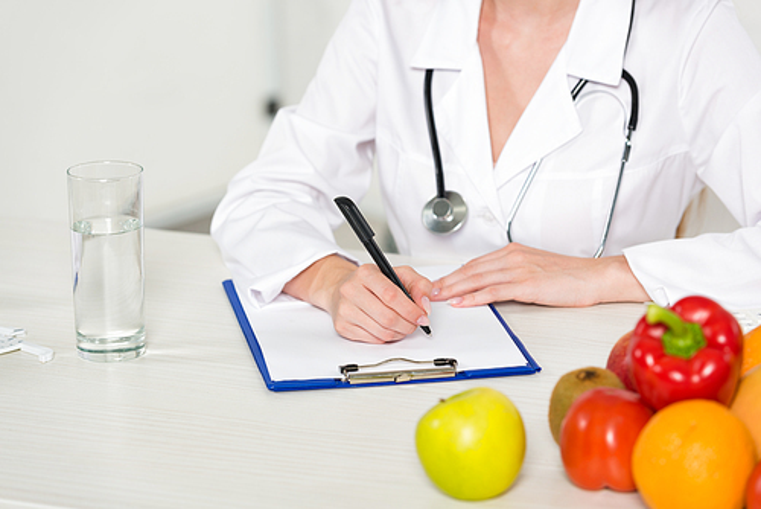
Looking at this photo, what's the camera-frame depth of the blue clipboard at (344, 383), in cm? Around 99.4 centimeters.
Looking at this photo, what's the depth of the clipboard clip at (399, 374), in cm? Around 100.4 centimeters.
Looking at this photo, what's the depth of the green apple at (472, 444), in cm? Around 81.4 centimeters.
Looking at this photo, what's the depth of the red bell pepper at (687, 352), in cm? Around 78.3 centimeters.
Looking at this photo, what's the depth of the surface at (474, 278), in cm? Around 118.4 centimeters.
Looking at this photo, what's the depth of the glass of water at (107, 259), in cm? Around 100.8 centimeters.
